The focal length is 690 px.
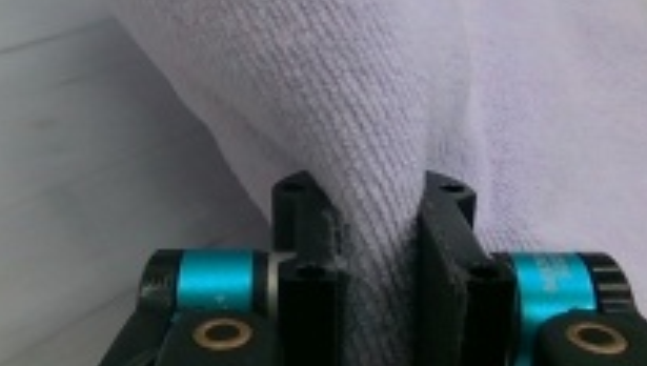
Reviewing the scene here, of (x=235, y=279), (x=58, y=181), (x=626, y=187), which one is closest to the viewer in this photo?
(x=235, y=279)

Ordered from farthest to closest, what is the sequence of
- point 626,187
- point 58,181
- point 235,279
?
point 626,187 > point 58,181 > point 235,279

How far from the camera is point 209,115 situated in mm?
108

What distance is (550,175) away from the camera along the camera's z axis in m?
0.19

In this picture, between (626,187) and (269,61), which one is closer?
(269,61)

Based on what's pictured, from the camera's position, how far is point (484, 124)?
188 millimetres

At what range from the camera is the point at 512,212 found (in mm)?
178

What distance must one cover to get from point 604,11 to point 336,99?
20.8 cm

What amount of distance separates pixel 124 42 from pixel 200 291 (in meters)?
0.09

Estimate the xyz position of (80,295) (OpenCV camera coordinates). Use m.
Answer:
(-0.042, 0.020, 0.118)

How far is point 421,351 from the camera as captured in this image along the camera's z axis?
0.289 feet

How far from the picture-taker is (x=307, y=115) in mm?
91

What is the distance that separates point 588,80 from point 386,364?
0.17m

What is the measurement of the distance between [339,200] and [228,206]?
56 millimetres

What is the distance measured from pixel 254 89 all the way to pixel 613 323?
0.05 m

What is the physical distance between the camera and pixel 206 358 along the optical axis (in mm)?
66

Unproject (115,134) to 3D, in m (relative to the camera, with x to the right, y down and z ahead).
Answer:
(-0.043, -0.010, 0.139)

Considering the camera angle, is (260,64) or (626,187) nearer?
(260,64)

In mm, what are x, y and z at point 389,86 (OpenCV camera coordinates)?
(9, -13, 92)

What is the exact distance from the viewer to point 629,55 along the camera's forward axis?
0.25 meters

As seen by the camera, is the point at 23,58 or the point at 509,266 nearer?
the point at 509,266

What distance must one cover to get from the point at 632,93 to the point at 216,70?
18.8 cm

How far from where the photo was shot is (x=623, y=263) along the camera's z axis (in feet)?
0.62
